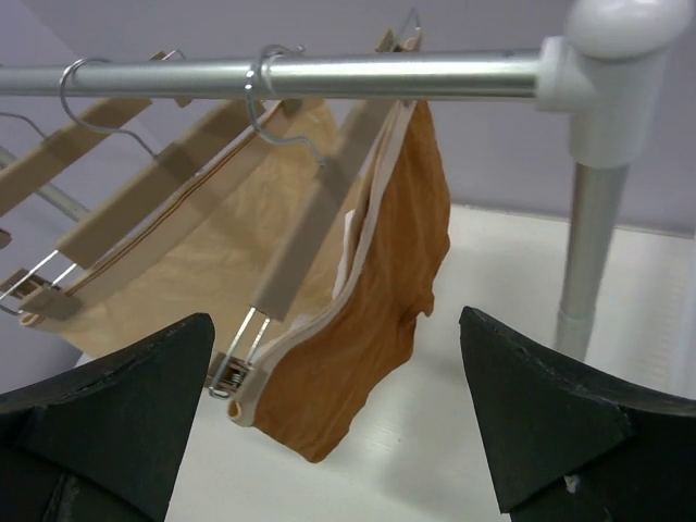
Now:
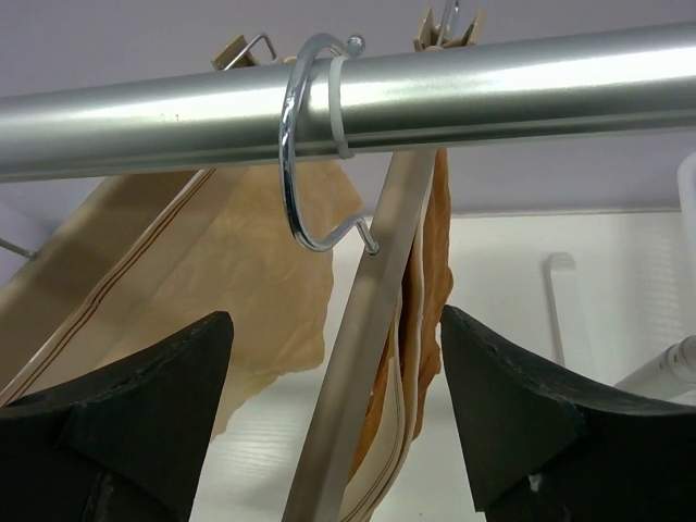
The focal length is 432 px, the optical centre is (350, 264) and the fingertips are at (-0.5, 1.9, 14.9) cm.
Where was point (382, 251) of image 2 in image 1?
[328, 167]
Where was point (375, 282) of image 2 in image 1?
[323, 183]
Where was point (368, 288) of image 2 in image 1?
[315, 186]
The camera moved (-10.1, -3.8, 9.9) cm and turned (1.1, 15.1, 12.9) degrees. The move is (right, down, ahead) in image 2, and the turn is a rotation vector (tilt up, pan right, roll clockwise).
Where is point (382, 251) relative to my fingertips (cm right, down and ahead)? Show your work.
Match in image 1: (328, 167)
Lens distortion: small
With the camera's turn undone = (328, 167) rotated by (-1.1, -15.1, -12.9) degrees = (189, 191)
Parallax in x = 189 - 382 = -193 px
Pixels from centre = 189 - 350 = -161 px
Depth = (focal length × move right - pixels from centre × move ahead) / parallax = (432 × (-10.1) - (-161) × 9.9) / (-193) = (-4363.2 - (-1593.9)) / (-193) = -2769.3 / (-193) = 14.3 cm
Right of the camera = (x - centre x) × depth / focal length = (382 - 350) × 14.3 / 432 = 1.1 cm
Down from the camera = (y - centre y) × depth / focal length = (251 - 264) × 14.3 / 432 = -0.4 cm
From the fingertips = (right, down, depth) - fingertips = (1.1, -0.4, 14.3) - (-0.5, 1.9, 14.9) = (1.6, -2.3, -0.6) cm
Would the fingertips close on that exact spot? no
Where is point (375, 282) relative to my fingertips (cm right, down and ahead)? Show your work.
Match in image 1: (323, 183)
Lens distortion: small
With the camera's turn undone = (323, 183) rotated by (-1.1, -15.1, -12.9) degrees = (187, 209)
Parallax in x = 187 - 375 = -188 px
Pixels from centre = 187 - 350 = -163 px
Depth = (focal length × move right - pixels from centre × move ahead) / parallax = (432 × (-10.1) - (-163) × 9.9) / (-188) = (-4363.2 - (-1613.7)) / (-188) = -2749.5 / (-188) = 14.6 cm
Right of the camera = (x - centre x) × depth / focal length = (375 - 350) × 14.6 / 432 = 0.8 cm
Down from the camera = (y - centre y) × depth / focal length = (282 - 264) × 14.6 / 432 = 0.6 cm
From the fingertips = (right, down, depth) - fingertips = (0.8, 0.6, 14.6) - (-0.5, 1.9, 14.9) = (1.3, -1.3, -0.3) cm
Would the fingertips close on that exact spot? maybe
